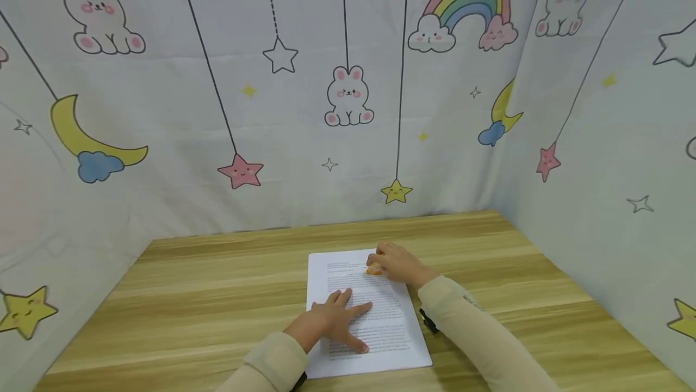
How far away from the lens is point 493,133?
2.275 feet

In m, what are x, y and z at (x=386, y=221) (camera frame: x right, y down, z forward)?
(0.101, 0.086, 0.799)

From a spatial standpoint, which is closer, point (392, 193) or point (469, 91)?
point (469, 91)

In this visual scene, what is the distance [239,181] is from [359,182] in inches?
12.16

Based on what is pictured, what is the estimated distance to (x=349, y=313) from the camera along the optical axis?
474 millimetres

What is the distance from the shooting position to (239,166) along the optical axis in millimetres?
651

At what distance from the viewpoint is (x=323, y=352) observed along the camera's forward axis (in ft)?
1.49

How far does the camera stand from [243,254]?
685 millimetres

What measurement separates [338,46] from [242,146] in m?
0.32

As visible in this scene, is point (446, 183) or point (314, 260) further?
point (446, 183)

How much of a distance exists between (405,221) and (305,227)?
0.980 ft

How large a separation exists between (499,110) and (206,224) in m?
0.83

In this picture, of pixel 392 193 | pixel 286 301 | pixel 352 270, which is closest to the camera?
pixel 286 301

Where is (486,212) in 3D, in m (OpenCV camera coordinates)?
(0.421, 0.059, 0.837)

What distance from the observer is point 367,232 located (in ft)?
2.46

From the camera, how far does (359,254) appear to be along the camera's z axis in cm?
67.1

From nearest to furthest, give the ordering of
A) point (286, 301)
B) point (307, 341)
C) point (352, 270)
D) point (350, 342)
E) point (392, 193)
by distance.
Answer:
point (307, 341) < point (350, 342) < point (286, 301) < point (352, 270) < point (392, 193)

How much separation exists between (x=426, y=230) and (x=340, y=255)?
0.26 m

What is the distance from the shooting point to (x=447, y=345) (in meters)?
0.47

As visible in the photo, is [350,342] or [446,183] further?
[446,183]

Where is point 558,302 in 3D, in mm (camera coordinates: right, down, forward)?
(411, 237, 532)

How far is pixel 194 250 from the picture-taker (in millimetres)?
708

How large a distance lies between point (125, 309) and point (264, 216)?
352 mm
